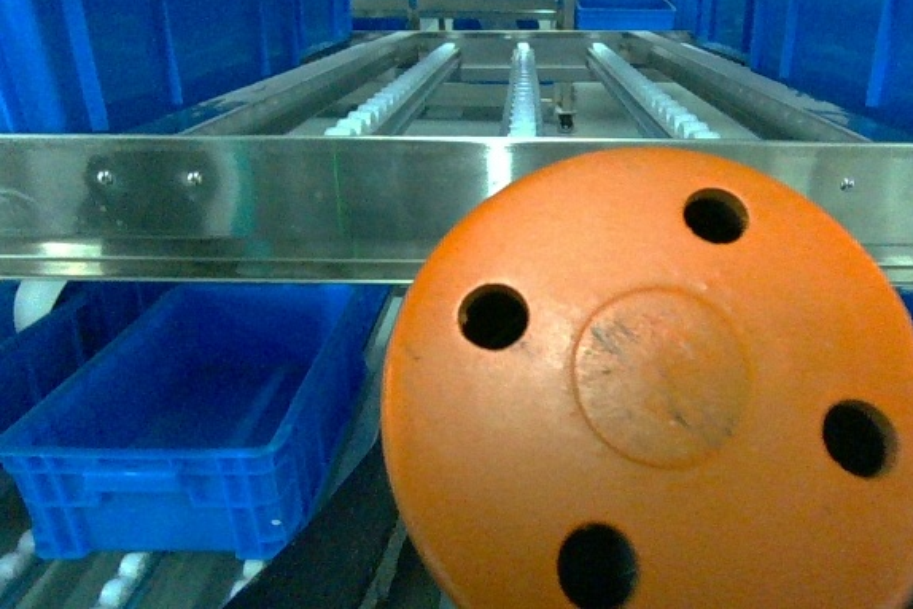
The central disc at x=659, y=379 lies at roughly 7 cm from the camera.
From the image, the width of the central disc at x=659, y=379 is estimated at 2 cm.
